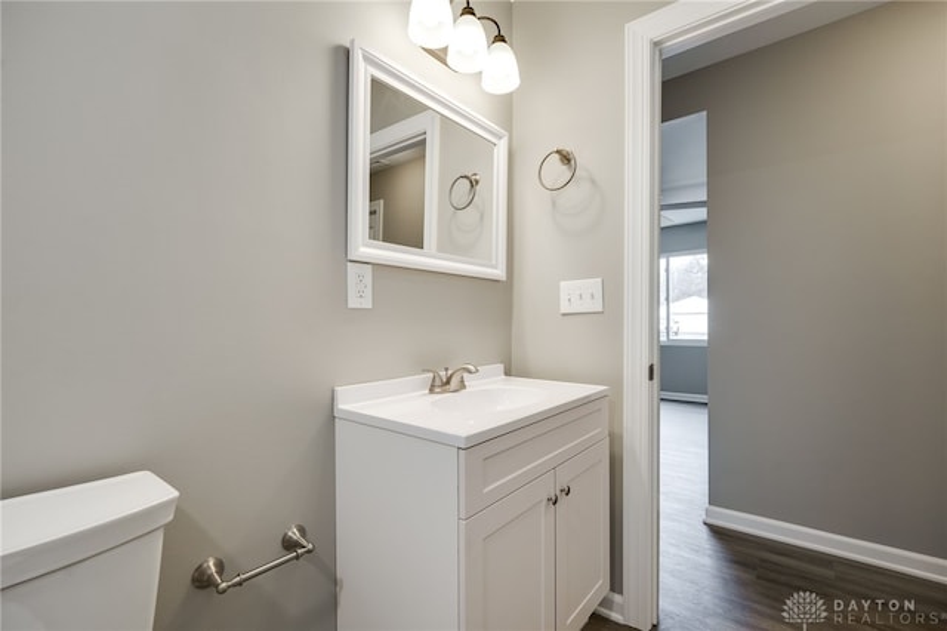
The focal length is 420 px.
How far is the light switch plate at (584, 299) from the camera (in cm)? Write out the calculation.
Endpoints: (559, 296), (603, 296)
Actual size ~ 17.0 cm
Size in the image = 603 - 559 = 44 px
Depth = focal length * actual size / size in the image = 420 * 17.0 / 44 = 162.3 cm
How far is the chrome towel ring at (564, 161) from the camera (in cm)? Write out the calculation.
Endpoints: (556, 148), (556, 192)
Actual size ~ 17.2 cm
Size in the image = 192 - 148 = 44 px
Depth = focal length * actual size / size in the image = 420 * 17.2 / 44 = 164.2 cm
